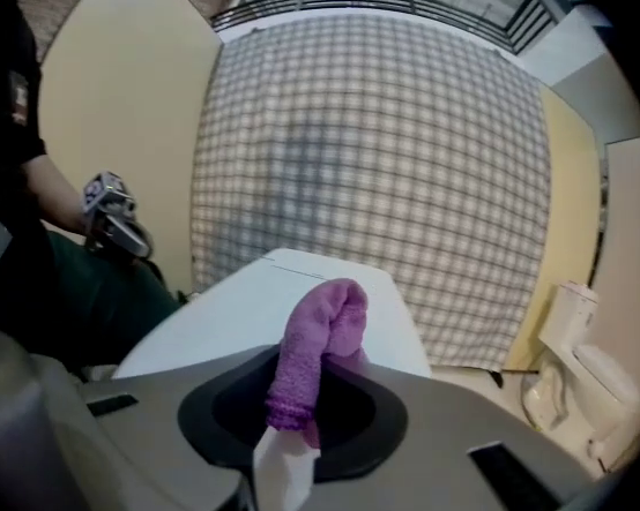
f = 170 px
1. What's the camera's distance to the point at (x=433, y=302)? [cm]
Measured from the camera, the point at (x=433, y=302) is 70.0 centimetres away.
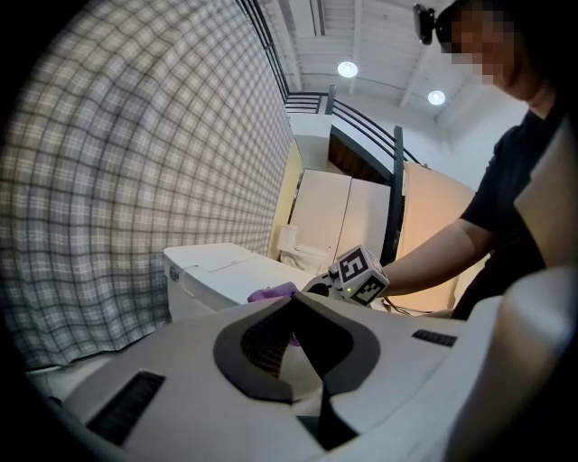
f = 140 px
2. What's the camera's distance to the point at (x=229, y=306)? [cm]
Measured from the camera, the point at (x=229, y=306) is 26.9 centimetres away.
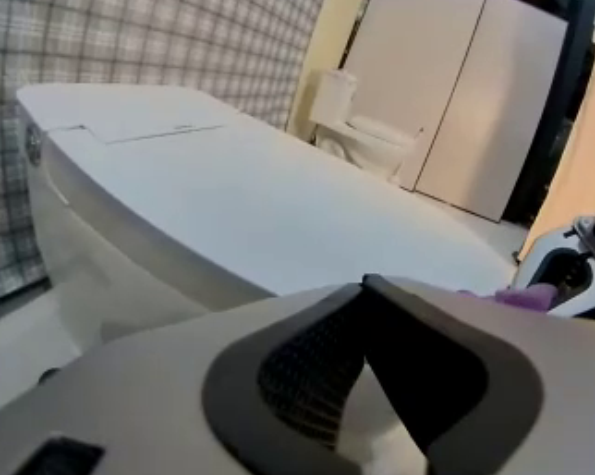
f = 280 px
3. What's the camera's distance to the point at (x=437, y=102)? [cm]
Measured from the camera, the point at (x=437, y=102) is 168.3 centimetres away.
